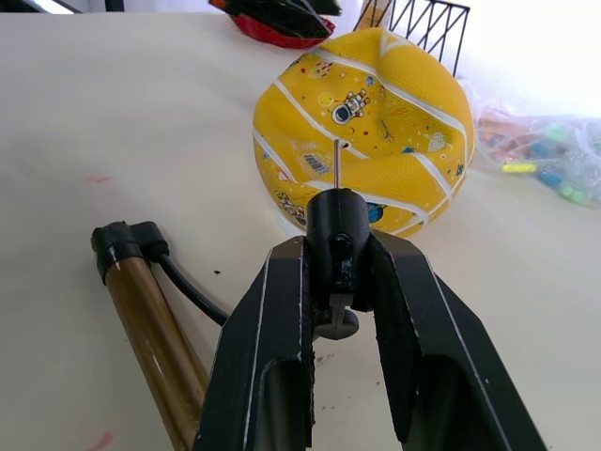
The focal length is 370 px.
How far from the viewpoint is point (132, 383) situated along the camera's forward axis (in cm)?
20.4

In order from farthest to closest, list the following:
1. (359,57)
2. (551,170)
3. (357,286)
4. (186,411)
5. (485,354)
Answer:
(551,170)
(359,57)
(186,411)
(357,286)
(485,354)

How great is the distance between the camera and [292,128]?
286 mm

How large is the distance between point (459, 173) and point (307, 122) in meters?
0.119

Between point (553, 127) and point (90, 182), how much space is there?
59.9 centimetres

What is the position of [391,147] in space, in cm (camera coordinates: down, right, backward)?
(-5.5, 6.5, -26.9)

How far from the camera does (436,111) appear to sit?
25.0cm

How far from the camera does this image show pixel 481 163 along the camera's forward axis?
0.474 m

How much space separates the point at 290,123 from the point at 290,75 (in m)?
0.041

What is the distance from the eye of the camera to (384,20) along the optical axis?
0.669 meters

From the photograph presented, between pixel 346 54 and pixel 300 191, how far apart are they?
0.376 ft

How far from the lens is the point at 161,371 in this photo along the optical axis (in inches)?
7.91

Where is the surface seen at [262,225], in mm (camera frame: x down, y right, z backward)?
(2, -35, -325)

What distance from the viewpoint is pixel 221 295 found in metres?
0.256

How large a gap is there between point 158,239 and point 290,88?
154 millimetres

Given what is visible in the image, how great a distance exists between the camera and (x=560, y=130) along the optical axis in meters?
0.520

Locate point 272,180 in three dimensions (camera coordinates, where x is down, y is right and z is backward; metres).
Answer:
(-0.030, -0.021, -0.265)

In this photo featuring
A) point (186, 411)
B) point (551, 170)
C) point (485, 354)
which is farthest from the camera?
point (551, 170)

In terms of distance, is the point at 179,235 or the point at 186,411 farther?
the point at 179,235

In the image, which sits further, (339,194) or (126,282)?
(126,282)

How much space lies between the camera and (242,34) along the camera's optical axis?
763 mm

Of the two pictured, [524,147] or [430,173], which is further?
[524,147]

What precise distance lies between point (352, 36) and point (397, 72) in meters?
0.047
